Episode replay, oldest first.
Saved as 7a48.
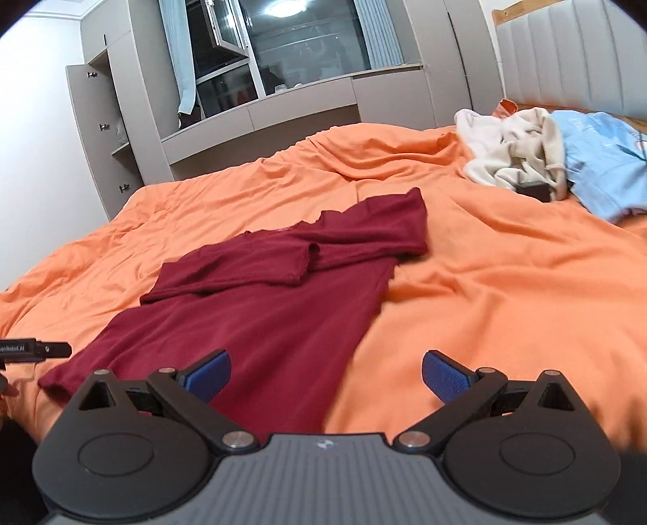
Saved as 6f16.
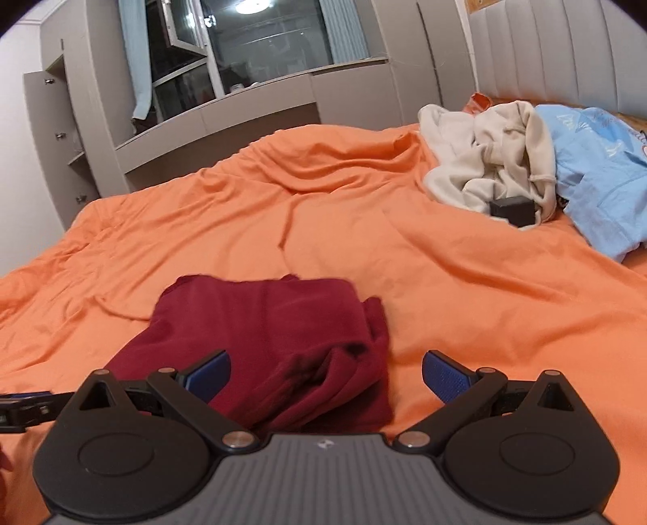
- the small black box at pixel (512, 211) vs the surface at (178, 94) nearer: small black box at pixel (512, 211)
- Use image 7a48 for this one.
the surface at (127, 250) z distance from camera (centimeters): 89.4
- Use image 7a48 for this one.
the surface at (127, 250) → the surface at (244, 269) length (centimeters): 74.2
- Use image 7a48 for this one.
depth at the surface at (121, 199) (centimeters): 191.9
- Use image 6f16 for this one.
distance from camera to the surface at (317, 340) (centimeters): 24.7
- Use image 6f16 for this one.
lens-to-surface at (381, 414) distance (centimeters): 17.0
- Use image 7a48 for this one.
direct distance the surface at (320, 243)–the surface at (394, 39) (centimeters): 216.7
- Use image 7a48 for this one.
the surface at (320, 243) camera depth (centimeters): 47.5
